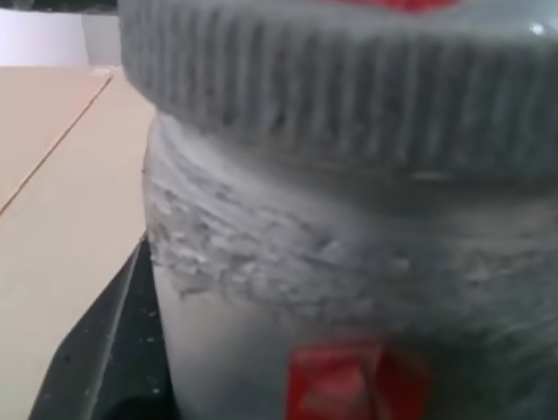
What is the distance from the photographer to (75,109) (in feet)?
1.91

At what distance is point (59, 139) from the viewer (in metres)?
0.52

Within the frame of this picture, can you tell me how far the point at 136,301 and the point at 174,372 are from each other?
0.037ft

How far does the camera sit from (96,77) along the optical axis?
66.5cm

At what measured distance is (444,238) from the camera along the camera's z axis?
0.06 m

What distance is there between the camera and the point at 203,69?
0.06 metres

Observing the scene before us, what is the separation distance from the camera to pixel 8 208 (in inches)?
16.69

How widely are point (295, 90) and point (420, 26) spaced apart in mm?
11

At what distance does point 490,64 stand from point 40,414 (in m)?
0.05

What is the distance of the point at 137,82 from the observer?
5.9cm

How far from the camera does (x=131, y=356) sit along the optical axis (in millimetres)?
64

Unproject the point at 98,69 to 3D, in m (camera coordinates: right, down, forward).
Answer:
(-0.199, -0.156, 0.686)

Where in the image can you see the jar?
[392, 324]

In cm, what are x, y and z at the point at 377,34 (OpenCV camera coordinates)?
(0.8, -1.4, 4.9)

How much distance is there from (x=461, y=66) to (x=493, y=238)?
0.68 inches
